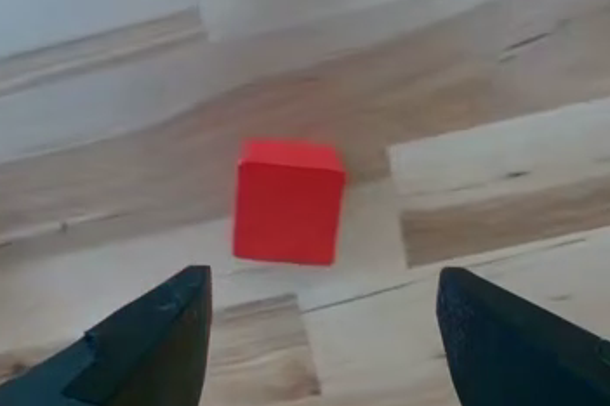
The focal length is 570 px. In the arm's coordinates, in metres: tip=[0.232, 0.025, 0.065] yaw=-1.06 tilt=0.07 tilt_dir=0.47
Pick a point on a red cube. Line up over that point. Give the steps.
Red cube: pixel (291, 202)
Going straight down, the gripper lands at: (319, 217)
Error right in the image ~ -0.008 m
Error up in the image ~ 0.004 m
Image right, in the arm's axes = (cos(yaw), sin(yaw)) = (cos(-1.06), sin(-1.06)) = (0.489, -0.872)
Image up, in the arm's axes = (-sin(yaw), cos(yaw)) = (0.872, 0.489)
Move = error right * image right + error up * image up = -0.008 * (0.489, -0.872) + 0.004 * (0.872, 0.489) = (0.000, 0.009) m
Goal = tip + move = (0.232, 0.025) + (0.000, 0.009) = (0.232, 0.034) m
Distance to move = sqrt(0.000**2 + 0.009**2) = 0.009 m
Lined up to begin with (within 0.02 m)? 0.009 < 0.02, so yes
